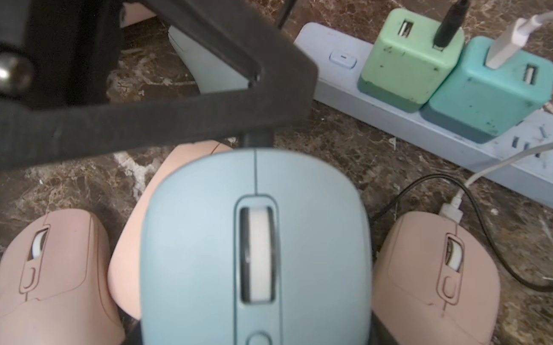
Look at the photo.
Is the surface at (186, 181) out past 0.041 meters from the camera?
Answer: Yes
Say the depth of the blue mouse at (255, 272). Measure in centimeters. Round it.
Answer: 6
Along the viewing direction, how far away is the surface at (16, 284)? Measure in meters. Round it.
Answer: 0.15
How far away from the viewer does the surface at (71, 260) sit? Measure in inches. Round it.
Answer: 6
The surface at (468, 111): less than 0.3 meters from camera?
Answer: Yes
